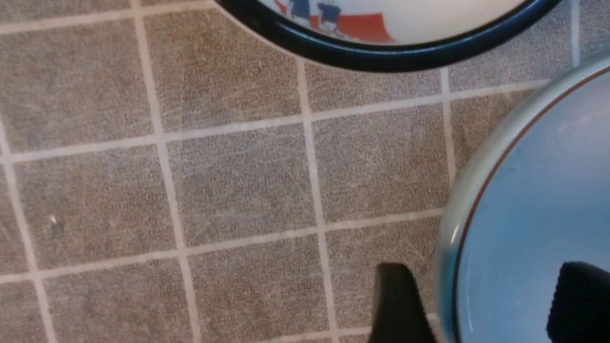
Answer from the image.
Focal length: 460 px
**Question:** Give the depth of pixel <328, 125> relative to the camera. Reply in plain English.
**Answer:** Around 15.4 centimeters.

**Question:** How much is the distance from pixel <37, 12> to pixel <599, 31>? Reply in plain English.
**Answer:** About 18.0 centimeters.

**Question:** distance camera pixel <323, 44>
Reply in plain English.
**Answer:** It's 9.9 centimeters away.

